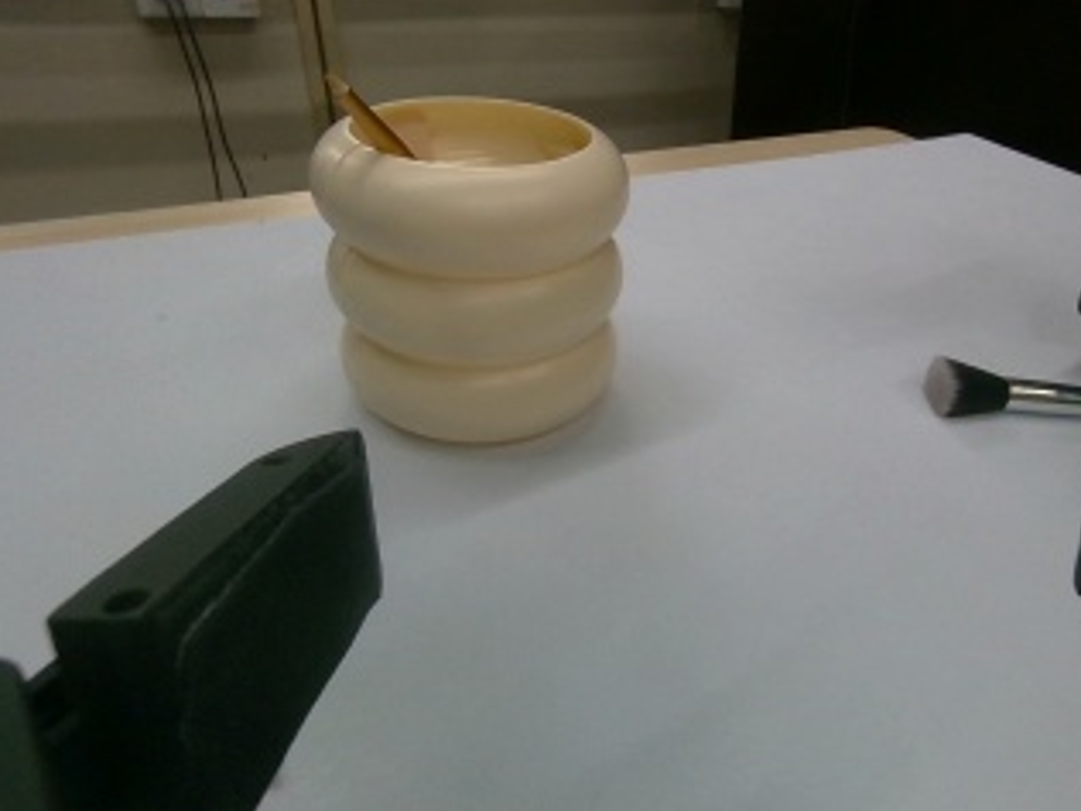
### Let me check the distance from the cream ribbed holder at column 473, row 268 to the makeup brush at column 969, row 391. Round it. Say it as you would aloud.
Twenty centimetres

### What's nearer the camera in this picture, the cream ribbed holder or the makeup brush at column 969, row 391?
The cream ribbed holder

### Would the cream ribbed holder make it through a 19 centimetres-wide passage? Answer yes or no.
Yes

